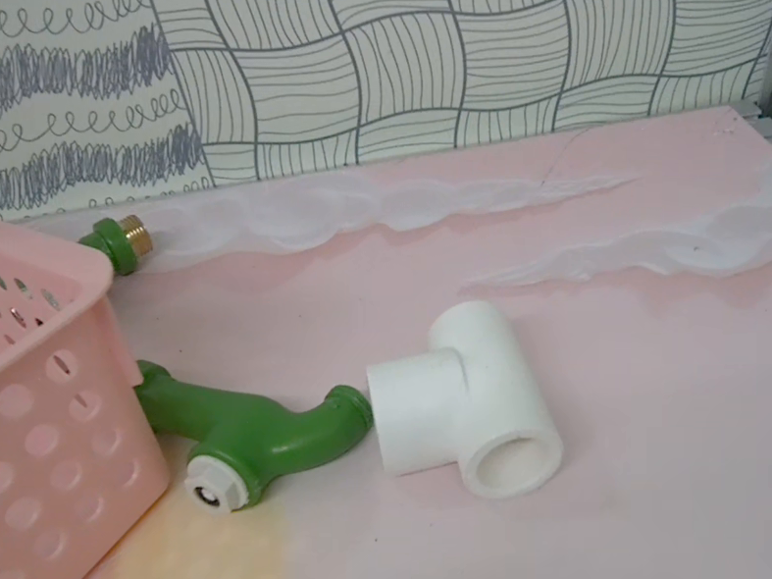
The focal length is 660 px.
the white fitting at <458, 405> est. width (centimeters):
5.7
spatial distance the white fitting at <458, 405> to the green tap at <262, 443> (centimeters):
7.2
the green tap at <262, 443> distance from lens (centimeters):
23.4
